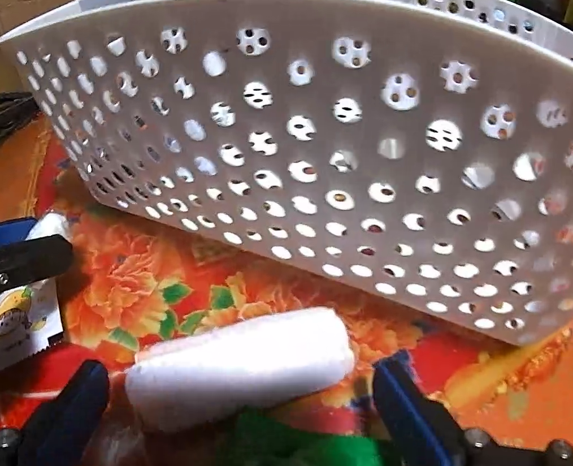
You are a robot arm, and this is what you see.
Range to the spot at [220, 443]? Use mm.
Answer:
117 millimetres.
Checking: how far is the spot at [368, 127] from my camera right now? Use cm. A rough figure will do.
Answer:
9 centimetres.
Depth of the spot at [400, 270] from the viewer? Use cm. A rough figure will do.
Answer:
13 centimetres.
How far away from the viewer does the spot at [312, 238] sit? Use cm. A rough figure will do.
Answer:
13 centimetres.
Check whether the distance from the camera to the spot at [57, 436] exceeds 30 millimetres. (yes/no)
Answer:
Yes.
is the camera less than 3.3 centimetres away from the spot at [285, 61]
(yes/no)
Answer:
No.
